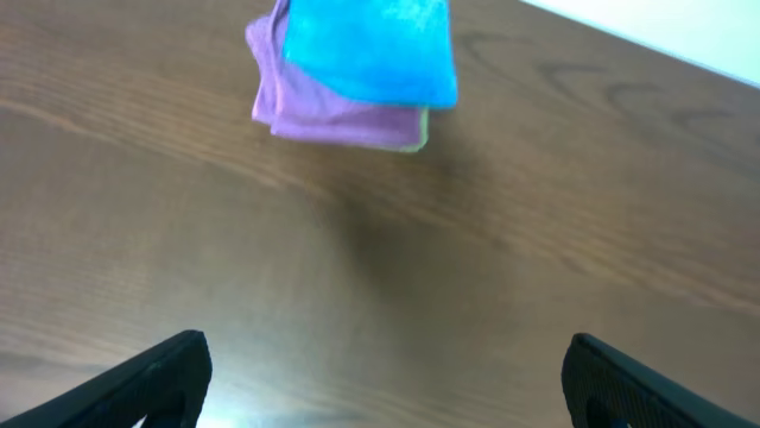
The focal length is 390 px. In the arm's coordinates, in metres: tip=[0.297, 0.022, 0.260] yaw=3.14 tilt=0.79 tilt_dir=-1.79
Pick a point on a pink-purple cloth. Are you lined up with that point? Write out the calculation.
Pink-purple cloth: at (310, 114)
Spot straight below the gripper: (316, 341)
Gap right in the picture ≈ -0.019 m
Gap up in the picture ≈ 0.188 m
Picture right, in the arm's axes = (cos(yaw), sin(yaw)) = (cos(3.14), sin(3.14)) = (-1.000, 0.002)
Picture up, in the arm's axes = (-sin(yaw), cos(yaw)) = (-0.002, -1.000)
Move = gap right × picture right + gap up × picture up = -0.019 × (-1.000, 0.002) + 0.188 × (-0.002, -1.000) = (0.019, -0.188) m
Target = tip + move = (0.297, 0.022) + (0.019, -0.188) = (0.316, -0.166) m
Distance to move = √(0.019² + (-0.188)²) = 0.189 m
Lined up (within 0.02 m)? 0.189 ≥ 0.02, so no
